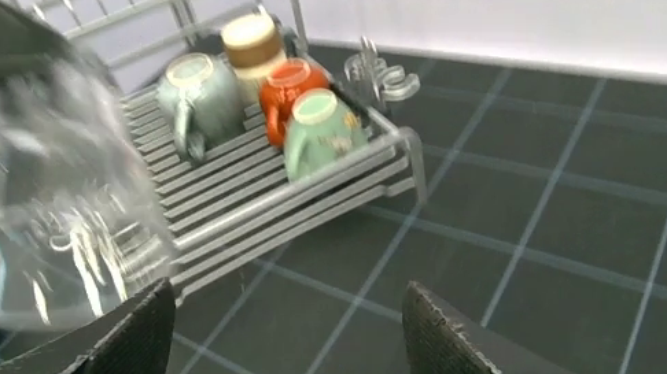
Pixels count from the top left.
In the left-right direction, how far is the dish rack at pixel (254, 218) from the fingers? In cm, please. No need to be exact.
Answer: left 4
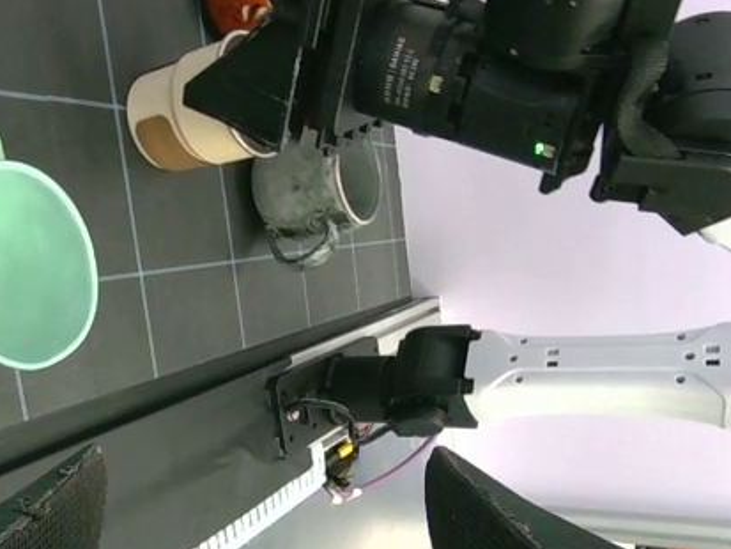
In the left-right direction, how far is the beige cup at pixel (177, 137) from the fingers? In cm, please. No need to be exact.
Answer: left 6
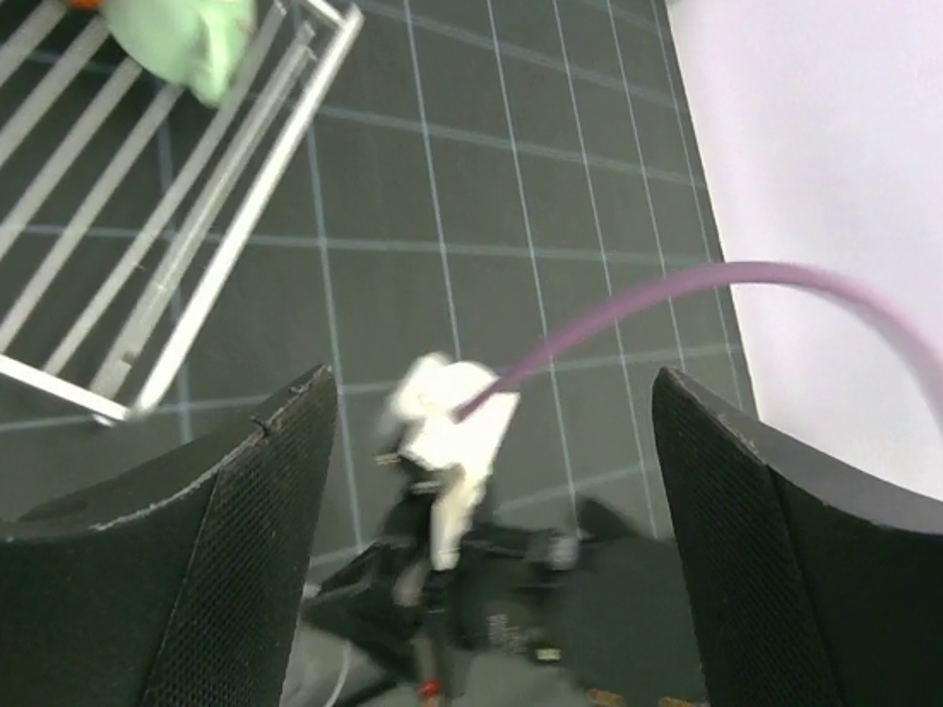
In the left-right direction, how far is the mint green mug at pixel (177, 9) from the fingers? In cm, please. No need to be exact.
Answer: left 17
